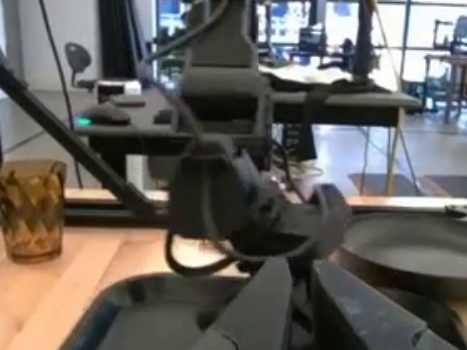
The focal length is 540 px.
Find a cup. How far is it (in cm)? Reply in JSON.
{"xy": [32, 209], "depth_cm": 64.8}
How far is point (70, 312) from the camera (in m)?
0.557
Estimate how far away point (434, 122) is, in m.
5.766
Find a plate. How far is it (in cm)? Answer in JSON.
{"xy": [434, 254], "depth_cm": 72.5}
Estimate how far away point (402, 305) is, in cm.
58.3
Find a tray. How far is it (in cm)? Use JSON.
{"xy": [125, 325], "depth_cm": 53.0}
